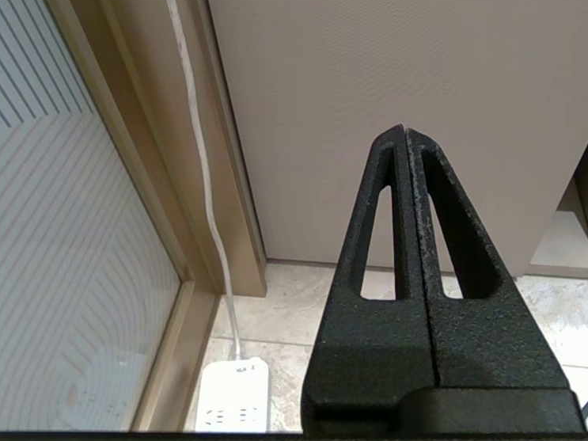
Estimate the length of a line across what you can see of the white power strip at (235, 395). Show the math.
Physical size: about 9.6 cm
Edges: (199, 395), (268, 395)
Size in the image = 268 - 199 = 69 px
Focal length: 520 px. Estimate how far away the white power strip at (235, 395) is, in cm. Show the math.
Distance from the camera = focal length * physical size / size in the image = 520 * 9.6 / 69 = 72.3 cm
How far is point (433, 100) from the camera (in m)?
0.57
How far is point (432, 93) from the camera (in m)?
0.56
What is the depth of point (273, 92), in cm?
58.4
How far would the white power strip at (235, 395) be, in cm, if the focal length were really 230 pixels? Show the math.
Distance from the camera = focal length * physical size / size in the image = 230 * 9.6 / 69 = 32.0 cm
